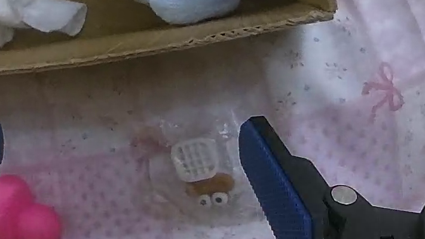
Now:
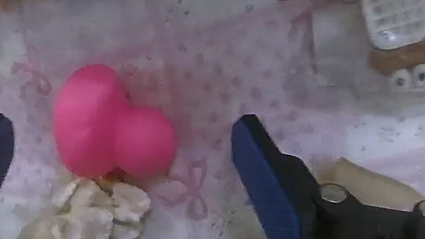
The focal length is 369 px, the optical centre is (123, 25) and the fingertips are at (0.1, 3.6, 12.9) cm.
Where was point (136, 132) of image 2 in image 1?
[34, 220]
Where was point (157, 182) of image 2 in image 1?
out of view
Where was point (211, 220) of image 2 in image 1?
out of view
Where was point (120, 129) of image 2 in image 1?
[23, 216]
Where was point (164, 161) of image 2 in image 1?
out of view
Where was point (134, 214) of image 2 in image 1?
out of view
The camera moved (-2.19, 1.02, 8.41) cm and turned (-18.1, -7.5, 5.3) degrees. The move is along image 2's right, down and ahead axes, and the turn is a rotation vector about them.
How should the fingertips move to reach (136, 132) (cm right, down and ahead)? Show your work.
Same point in image 1: (34, 220)
Lens distortion: too large to triangulate
Depth by eye ~ 12.7 cm
Right of the camera = (x - centre x) * depth / focal length = (136 - 123) * 12.7 / 369 = 0.4 cm
Down from the camera = (y - centre y) * depth / focal length = (132 - 25) * 12.7 / 369 = 3.7 cm
Offset = (right, down, depth) - fingertips = (0.4, 3.7, 12.7) - (0.1, 3.6, 12.9) = (0.3, 0.1, -0.2) cm
Between the fingers? yes
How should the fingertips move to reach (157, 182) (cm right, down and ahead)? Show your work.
Same point in image 1: out of view, so can't triangulate
Depth by eye ~ 14.3 cm
Right of the camera ~ 1.4 cm
Down from the camera ~ 6.5 cm
Offset = (right, down, depth) - fingertips = (1.4, 6.5, 14.3) - (0.1, 3.6, 12.9) = (1.3, 2.9, 1.4) cm
Between the fingers? no
